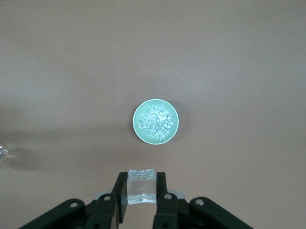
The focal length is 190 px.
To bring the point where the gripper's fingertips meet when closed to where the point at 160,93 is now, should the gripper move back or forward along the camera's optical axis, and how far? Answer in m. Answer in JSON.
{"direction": "forward", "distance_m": 0.423}

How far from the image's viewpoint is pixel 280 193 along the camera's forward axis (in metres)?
0.606

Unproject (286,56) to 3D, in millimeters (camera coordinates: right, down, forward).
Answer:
(412, -182, 569)

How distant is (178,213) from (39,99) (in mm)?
636

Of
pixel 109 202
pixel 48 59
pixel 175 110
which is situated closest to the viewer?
pixel 109 202

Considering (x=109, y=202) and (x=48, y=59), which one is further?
(x=48, y=59)

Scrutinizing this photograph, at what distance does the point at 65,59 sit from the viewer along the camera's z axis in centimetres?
58.4

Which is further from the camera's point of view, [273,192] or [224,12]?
[273,192]

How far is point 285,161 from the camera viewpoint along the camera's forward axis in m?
0.597

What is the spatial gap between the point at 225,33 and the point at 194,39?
0.097 meters

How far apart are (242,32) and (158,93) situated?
32.2 centimetres

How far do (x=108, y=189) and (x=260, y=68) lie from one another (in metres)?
0.630

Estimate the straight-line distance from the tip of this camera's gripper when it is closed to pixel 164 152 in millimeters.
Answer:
445

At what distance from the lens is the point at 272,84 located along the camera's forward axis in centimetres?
57.7

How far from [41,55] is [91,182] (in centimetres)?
44.3

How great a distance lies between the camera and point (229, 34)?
1.863 ft

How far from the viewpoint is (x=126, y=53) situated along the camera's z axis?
0.579 metres

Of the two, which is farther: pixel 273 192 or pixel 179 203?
pixel 273 192

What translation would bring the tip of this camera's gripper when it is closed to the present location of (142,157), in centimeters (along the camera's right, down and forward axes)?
(-2.8, 7.9, 44.1)

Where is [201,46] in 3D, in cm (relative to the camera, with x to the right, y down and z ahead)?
(14.6, -21.3, 57.3)

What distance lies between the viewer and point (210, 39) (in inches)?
22.45

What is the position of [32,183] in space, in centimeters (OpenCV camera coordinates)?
(-41.3, 23.3, 62.1)

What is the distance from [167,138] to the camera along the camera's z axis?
552 mm

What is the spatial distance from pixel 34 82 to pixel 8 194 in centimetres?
39.4

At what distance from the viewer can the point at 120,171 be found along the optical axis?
611mm

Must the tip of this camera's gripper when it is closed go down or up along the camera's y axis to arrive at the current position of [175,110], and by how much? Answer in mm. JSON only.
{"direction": "up", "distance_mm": 74}

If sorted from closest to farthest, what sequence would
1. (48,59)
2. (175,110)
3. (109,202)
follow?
1. (109,202)
2. (175,110)
3. (48,59)
